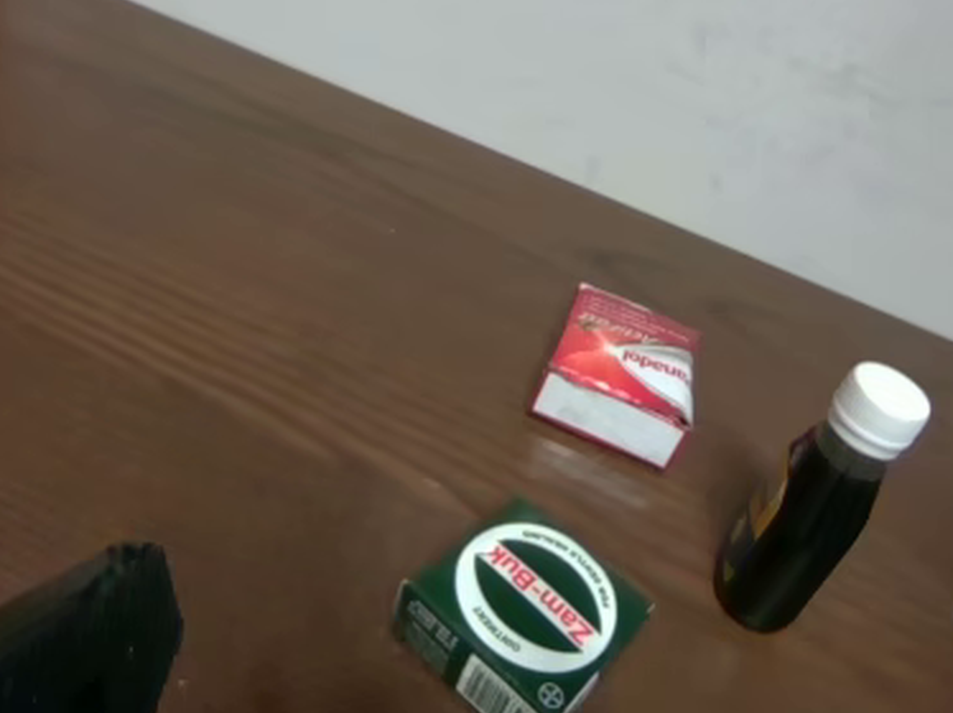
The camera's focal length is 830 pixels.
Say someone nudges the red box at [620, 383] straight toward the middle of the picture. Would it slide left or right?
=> left
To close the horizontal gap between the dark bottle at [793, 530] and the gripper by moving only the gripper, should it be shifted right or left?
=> right
